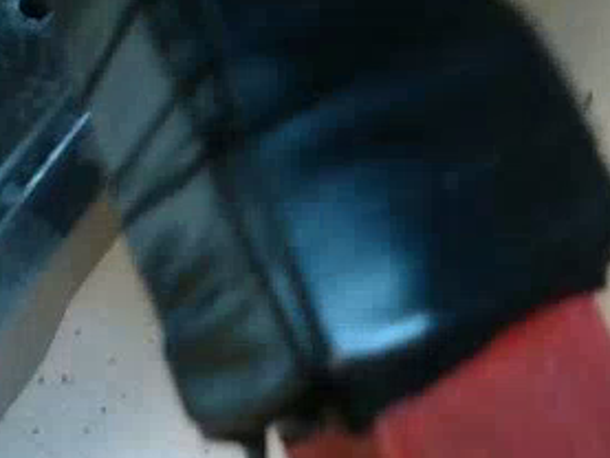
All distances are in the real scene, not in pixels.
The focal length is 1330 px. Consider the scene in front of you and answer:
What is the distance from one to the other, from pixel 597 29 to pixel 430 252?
0.272 meters

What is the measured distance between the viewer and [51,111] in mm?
228

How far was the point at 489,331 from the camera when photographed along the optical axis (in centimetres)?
8.3

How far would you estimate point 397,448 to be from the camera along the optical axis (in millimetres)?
79

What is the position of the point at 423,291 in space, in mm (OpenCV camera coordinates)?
(7, 4, 83)

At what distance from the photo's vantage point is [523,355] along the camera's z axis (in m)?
0.084

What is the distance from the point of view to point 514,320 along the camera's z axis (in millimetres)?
84

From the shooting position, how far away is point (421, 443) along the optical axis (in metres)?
0.080

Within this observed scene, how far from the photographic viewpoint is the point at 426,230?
8.4 cm

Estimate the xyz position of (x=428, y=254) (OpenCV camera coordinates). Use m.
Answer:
(0.008, 0.002, 0.084)

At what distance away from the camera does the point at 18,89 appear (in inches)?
8.91
